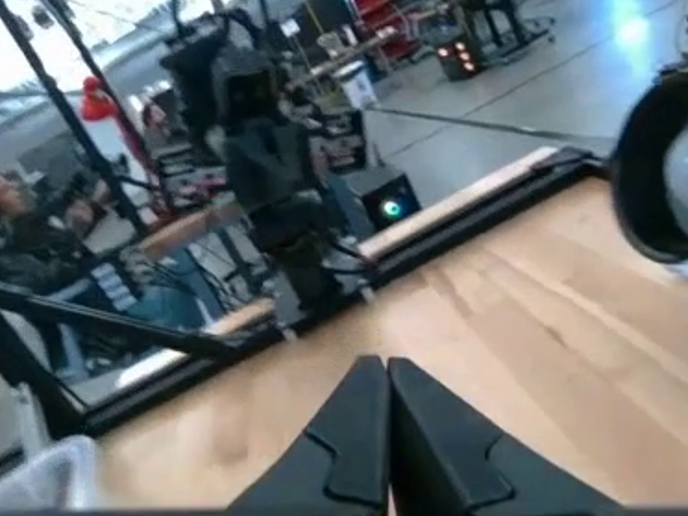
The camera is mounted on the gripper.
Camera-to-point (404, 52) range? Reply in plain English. It's about 580 cm away.
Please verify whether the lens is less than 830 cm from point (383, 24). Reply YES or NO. YES.
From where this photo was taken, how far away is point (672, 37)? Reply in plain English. I'd say 418 cm.
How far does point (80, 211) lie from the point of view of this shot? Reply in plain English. Roughly 206 cm from the viewpoint.
